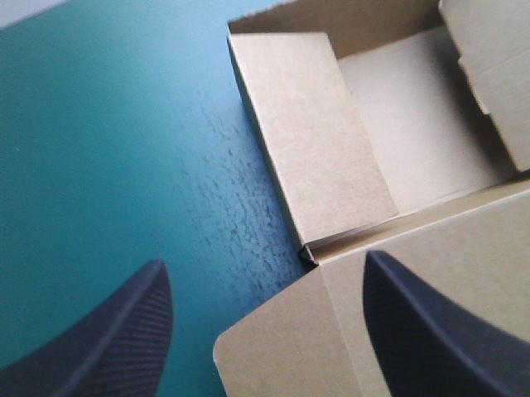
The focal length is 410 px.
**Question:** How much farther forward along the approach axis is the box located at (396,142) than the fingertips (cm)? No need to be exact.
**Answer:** Approximately 29 cm.

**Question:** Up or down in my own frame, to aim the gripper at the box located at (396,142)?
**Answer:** It's down.

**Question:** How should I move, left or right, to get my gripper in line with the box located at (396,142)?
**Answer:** I'd say right.

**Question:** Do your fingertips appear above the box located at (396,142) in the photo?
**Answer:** No.

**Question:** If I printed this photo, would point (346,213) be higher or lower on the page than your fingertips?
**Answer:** In the photo, point (346,213) appears higher than the fingertips.

